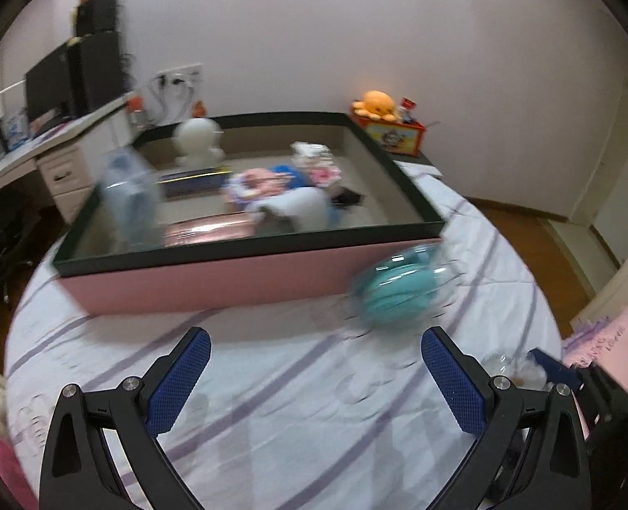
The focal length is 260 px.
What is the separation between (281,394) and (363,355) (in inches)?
2.19

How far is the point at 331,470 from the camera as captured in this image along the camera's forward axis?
0.323ft

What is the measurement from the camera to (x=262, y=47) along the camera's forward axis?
847 millimetres

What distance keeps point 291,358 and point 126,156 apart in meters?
0.187

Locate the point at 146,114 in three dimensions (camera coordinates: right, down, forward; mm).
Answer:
(-836, -701, 922)

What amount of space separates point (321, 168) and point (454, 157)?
1.524 m

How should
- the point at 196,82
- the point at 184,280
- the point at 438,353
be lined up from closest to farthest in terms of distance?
the point at 438,353 < the point at 184,280 < the point at 196,82

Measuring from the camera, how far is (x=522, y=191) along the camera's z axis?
1.531 meters

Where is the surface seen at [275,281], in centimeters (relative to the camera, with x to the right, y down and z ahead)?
(-2.3, 1.6, 15.1)

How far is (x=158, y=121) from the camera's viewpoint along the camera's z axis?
101.0 cm

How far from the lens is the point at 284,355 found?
0.478 ft

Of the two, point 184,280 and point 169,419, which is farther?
point 184,280

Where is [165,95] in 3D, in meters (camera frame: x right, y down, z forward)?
(-0.732, -0.793, 0.920)

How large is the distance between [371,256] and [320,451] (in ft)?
0.386

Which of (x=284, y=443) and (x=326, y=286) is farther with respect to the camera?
(x=326, y=286)

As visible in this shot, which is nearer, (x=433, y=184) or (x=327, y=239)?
(x=327, y=239)

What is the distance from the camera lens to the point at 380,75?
98.6 cm

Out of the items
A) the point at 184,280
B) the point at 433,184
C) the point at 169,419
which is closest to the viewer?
the point at 169,419

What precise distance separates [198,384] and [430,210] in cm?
18.8

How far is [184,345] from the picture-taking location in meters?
0.086

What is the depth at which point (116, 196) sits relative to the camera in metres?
0.133

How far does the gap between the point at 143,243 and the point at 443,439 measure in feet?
0.755

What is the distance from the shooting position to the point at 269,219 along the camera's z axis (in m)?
0.149
